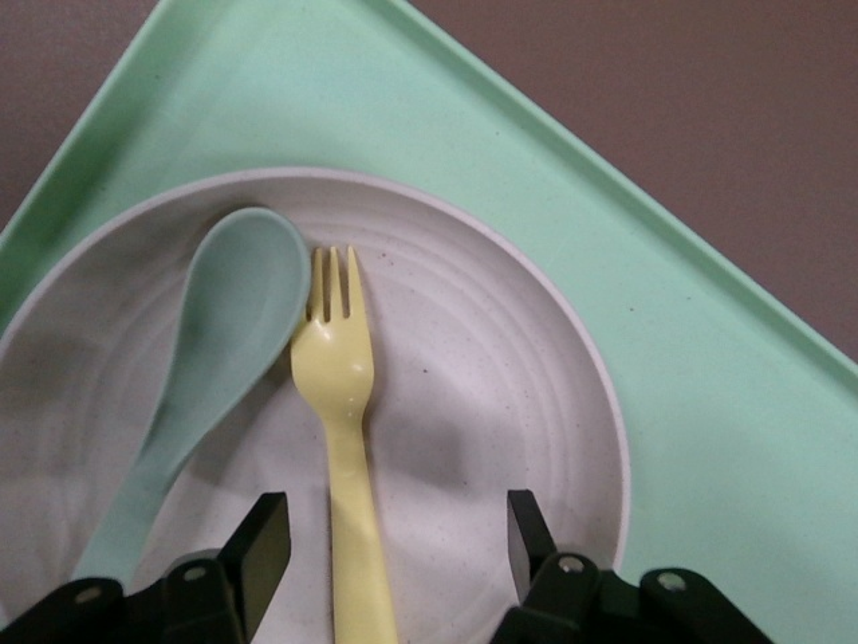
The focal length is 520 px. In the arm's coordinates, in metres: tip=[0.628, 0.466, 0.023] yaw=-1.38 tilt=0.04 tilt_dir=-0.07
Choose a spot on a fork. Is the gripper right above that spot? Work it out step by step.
Fork: pixel (331, 349)
Spot straight below the gripper: (400, 489)
Gap right in the picture ≈ -0.020 m
Gap up in the picture ≈ 0.052 m
Picture right, in the arm's axes = (cos(yaw), sin(yaw)) = (cos(-1.38), sin(-1.38)) = (0.190, -0.982)
Picture up, in the arm's axes = (-sin(yaw), cos(yaw)) = (0.982, 0.190)
Move = gap right × picture right + gap up × picture up = -0.020 × (0.190, -0.982) + 0.052 × (0.982, 0.190) = (0.047, 0.030) m
New position = tip + move = (0.628, 0.466) + (0.047, 0.030) = (0.675, 0.496) m
Length of the move = √(0.047² + 0.030²) = 0.056 m
Lined up (within 0.02 m)? 0.056 ≥ 0.02, so no
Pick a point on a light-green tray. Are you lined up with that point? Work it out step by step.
Light-green tray: pixel (740, 401)
Spot straight below the gripper: (400, 489)
Gap right in the picture ≈ 0.124 m
Gap up in the picture ≈ 0.028 m
Picture right, in the arm's axes = (cos(yaw), sin(yaw)) = (cos(-1.38), sin(-1.38)) = (0.190, -0.982)
Picture up, in the arm's axes = (-sin(yaw), cos(yaw)) = (0.982, 0.190)
Move = gap right × picture right + gap up × picture up = 0.124 × (0.190, -0.982) + 0.028 × (0.982, 0.190) = (0.051, -0.116) m
New position = tip + move = (0.628, 0.466) + (0.051, -0.116) = (0.679, 0.350) m
Length of the move = √(0.051² + (-0.116)²) = 0.127 m
Lined up (within 0.02 m)? 0.127 ≥ 0.02, so no
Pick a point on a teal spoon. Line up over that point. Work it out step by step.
Teal spoon: pixel (248, 274)
Spot straight below the gripper: (400, 489)
Gap right in the picture ≈ -0.042 m
Gap up in the picture ≈ 0.075 m
Picture right, in the arm's axes = (cos(yaw), sin(yaw)) = (cos(-1.38), sin(-1.38)) = (0.190, -0.982)
Picture up, in the arm's axes = (-sin(yaw), cos(yaw)) = (0.982, 0.190)
Move = gap right × picture right + gap up × picture up = -0.042 × (0.190, -0.982) + 0.075 × (0.982, 0.190) = (0.066, 0.055) m
New position = tip + move = (0.628, 0.466) + (0.066, 0.055) = (0.694, 0.521) m
Length of the move = √(0.066² + 0.055²) = 0.086 m
Already lined up (within 0.02 m)? 0.086 ≥ 0.02, so no
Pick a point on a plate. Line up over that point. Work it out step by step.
Plate: pixel (492, 403)
Spot straight below the gripper: (400, 489)
Gap right in the picture ≈ 0.033 m
Gap up in the picture ≈ 0.030 m
Picture right, in the arm's axes = (cos(yaw), sin(yaw)) = (cos(-1.38), sin(-1.38)) = (0.190, -0.982)
Picture up, in the arm's axes = (-sin(yaw), cos(yaw)) = (0.982, 0.190)
Move = gap right × picture right + gap up × picture up = 0.033 × (0.190, -0.982) + 0.030 × (0.982, 0.190) = (0.036, -0.027) m
New position = tip + move = (0.628, 0.466) + (0.036, -0.027) = (0.664, 0.439) m
Length of the move = √(0.036² + (-0.027)²) = 0.045 m
Already lined up (within 0.02 m)? 0.045 ≥ 0.02, so no
